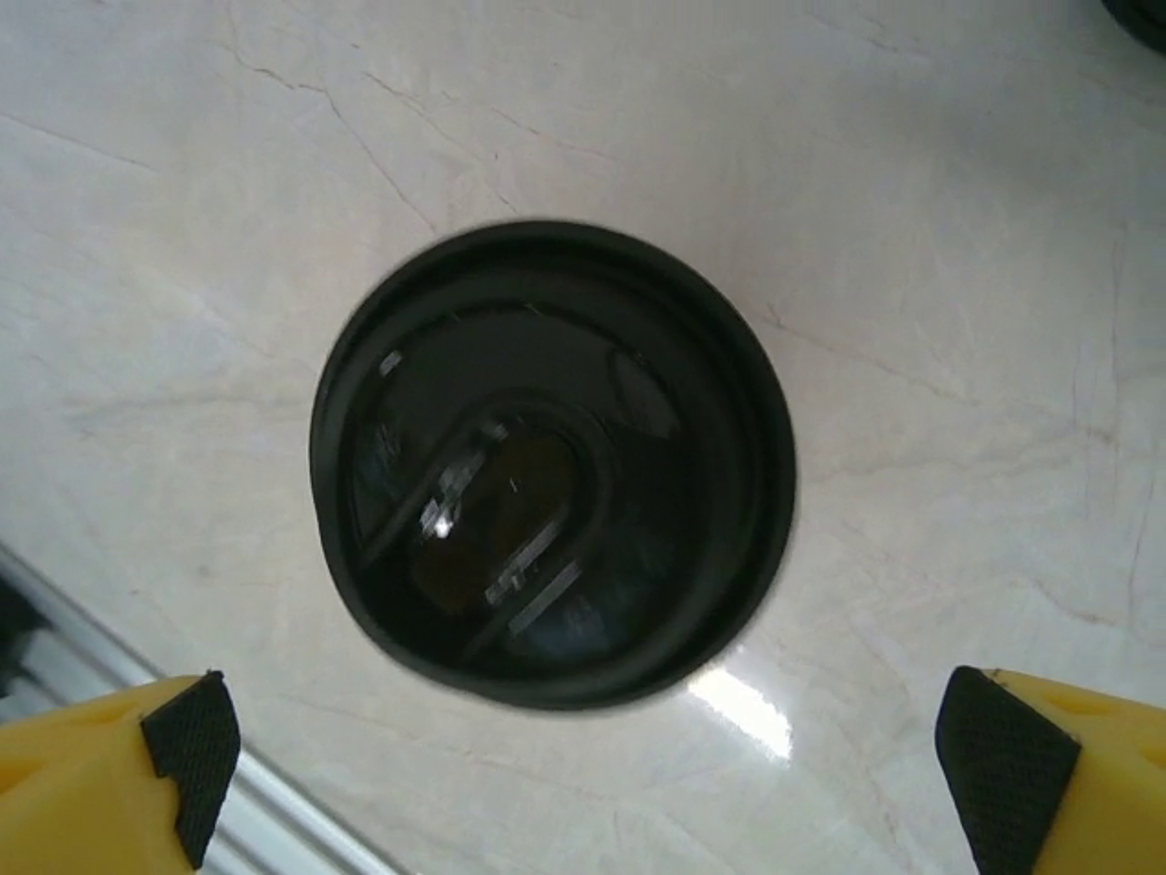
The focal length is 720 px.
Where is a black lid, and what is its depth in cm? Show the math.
Location: (552, 442)
Edges: (552, 223), (552, 706)
Size in pixels = 706 - 223 = 483 px
Actual size ~ 8.0 cm
Distance from the camera = focal length * actual size / size in pixels = 720 * 8.0 / 483 = 11.9 cm
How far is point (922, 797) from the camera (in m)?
0.23
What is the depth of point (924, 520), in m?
0.21
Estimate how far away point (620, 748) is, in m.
0.25
